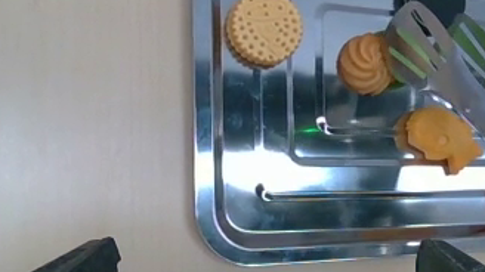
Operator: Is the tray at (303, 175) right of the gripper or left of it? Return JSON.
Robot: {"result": "right"}
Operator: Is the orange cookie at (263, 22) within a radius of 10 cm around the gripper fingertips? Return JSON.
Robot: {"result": false}
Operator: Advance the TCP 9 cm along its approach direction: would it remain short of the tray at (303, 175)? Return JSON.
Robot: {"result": true}
